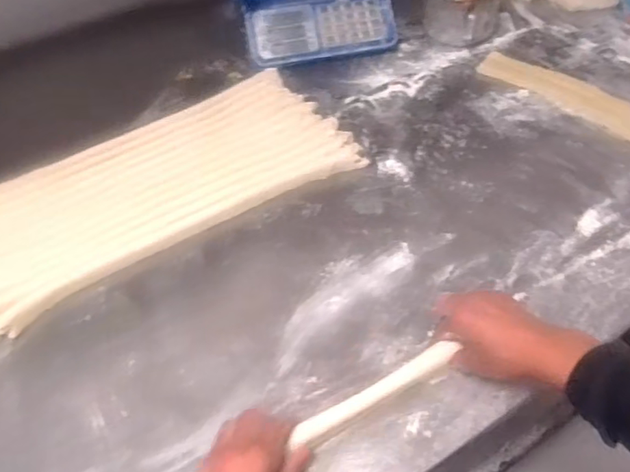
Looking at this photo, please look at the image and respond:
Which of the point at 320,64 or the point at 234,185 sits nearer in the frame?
the point at 234,185

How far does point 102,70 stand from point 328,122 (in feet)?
1.884

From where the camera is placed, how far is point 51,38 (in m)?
1.084

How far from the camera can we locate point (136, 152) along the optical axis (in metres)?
0.844

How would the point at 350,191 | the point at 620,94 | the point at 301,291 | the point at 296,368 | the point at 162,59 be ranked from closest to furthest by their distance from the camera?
the point at 296,368 → the point at 301,291 → the point at 350,191 → the point at 620,94 → the point at 162,59

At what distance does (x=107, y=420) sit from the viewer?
0.606 m

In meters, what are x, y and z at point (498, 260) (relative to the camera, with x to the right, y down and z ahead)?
(0.233, 0.030, 0.669)

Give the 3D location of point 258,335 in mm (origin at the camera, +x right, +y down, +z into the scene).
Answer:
(-63, 114, 647)

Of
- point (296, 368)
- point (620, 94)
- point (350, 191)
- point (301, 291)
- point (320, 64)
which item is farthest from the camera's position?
point (320, 64)

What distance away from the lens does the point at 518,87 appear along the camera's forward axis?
2.919 feet

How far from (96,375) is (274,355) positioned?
7.94 inches

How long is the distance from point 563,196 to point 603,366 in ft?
1.158

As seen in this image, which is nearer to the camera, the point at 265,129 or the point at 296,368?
the point at 296,368

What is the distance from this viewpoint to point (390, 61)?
978 millimetres

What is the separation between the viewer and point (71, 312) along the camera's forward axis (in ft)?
2.309

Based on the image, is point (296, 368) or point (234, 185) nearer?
point (296, 368)

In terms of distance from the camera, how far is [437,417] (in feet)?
1.816

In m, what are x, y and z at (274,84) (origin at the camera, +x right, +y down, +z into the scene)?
(-0.066, -0.265, 0.941)

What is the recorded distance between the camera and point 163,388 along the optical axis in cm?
62.2

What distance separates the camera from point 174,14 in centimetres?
115.2

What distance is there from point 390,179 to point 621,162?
0.341 metres

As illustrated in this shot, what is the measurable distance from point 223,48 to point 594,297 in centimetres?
93.7

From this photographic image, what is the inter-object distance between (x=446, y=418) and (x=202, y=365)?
0.275 meters
